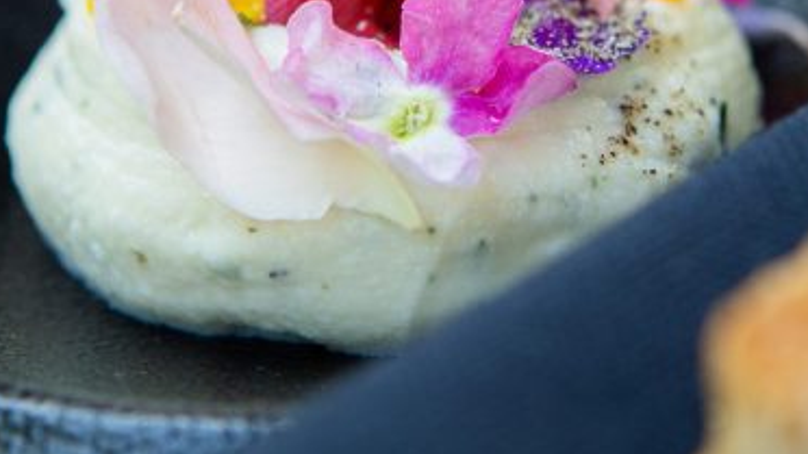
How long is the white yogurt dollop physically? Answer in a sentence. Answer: The maximum extent of the white yogurt dollop is roughly 4.6 cm.
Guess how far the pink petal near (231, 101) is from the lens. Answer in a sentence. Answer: The z-distance from the camera to the pink petal near (231, 101) is 19.4 cm.
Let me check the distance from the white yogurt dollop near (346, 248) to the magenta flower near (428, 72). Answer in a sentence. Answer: The real-world distance between the white yogurt dollop near (346, 248) and the magenta flower near (428, 72) is approximately 1.2 cm.
